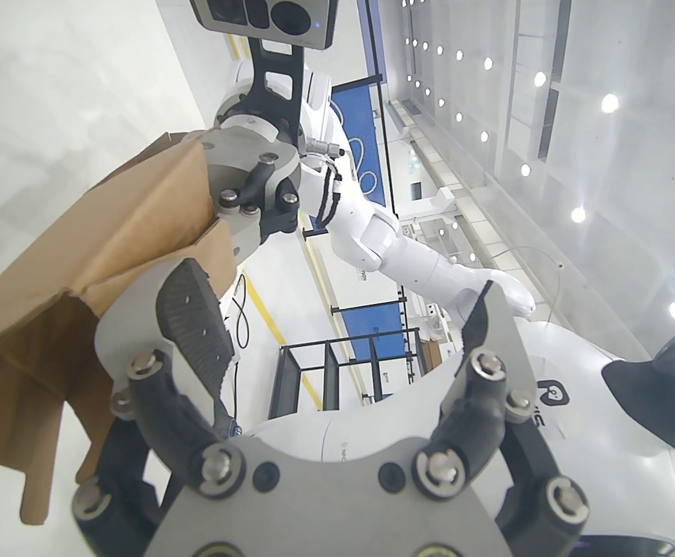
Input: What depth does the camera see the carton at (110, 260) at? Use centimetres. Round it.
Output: 8
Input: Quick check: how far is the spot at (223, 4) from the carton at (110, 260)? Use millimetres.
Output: 124
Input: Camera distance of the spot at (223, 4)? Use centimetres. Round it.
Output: 12
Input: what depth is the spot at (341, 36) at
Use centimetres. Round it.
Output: 232
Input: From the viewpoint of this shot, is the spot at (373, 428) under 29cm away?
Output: No
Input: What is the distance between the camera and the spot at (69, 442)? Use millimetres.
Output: 248
